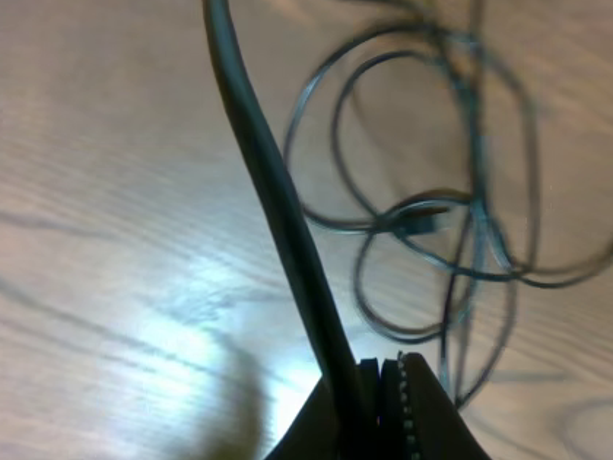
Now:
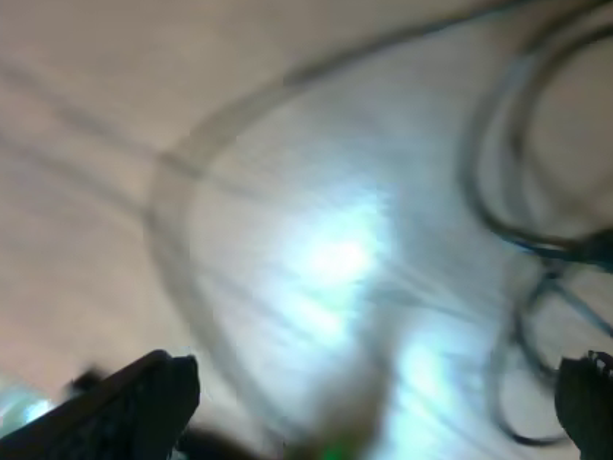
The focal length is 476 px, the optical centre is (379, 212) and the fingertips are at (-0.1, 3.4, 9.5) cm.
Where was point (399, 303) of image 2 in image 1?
[253, 301]
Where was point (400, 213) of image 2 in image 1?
[238, 225]
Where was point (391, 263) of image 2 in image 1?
[239, 268]
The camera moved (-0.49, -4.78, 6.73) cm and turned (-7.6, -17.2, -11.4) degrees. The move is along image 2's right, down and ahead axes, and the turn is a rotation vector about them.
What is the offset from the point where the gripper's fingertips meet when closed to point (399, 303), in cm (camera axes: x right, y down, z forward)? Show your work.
In image 1: (253, 301)
Lens distortion: small
With the camera's turn undone = (253, 301) rotated by (7.6, 17.2, 11.4) degrees = (391, 223)
Parallax in y = 223 - 303 = -80 px
Pixels from centre = 223 - 212 = 11 px
Depth = (focal length * move down - pixels from centre * move ahead) / parallax = (476 * (-4.78) - 11 * 6.73) / (-80) = (-2275.28 - 74.03) / (-80) = -2349.31 / (-80) = 29.4 cm
Right of the camera = (x - centre x) * depth / focal length = (399 - 379) * 29.4 / 476 = 1.2 cm
Down from the camera = (y - centre y) * depth / focal length = (303 - 212) * 29.4 / 476 = 5.6 cm
From the fingertips = (right, down, depth) - fingertips = (1.2, 5.6, 29.4) - (-0.1, 3.4, 9.5) = (1.3, 2.2, 19.9) cm
Would closing now pinch that exact spot? no
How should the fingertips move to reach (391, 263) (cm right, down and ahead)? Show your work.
In image 1: (239, 268)
Lens distortion: small
With the camera's turn undone = (239, 268) rotated by (7.6, 17.2, 11.4) degrees = (384, 190)
Parallax in y = 190 - 263 = -73 px
Pixels from centre = 190 - 212 = -22 px
Depth = (focal length * move down - pixels from centre * move ahead) / parallax = (476 * (-4.78) - (-22) * 6.73) / (-73) = (-2275.28 - (-148.06)) / (-73) = -2127.22 / (-73) = 29.1 cm
Right of the camera = (x - centre x) * depth / focal length = (391 - 379) * 29.1 / 476 = 0.7 cm
Down from the camera = (y - centre y) * depth / focal length = (263 - 212) * 29.1 / 476 = 3.1 cm
From the fingertips = (right, down, depth) - fingertips = (0.7, 3.1, 29.1) - (-0.1, 3.4, 9.5) = (0.8, -0.3, 19.6) cm
Would closing now pinch that exact spot? no
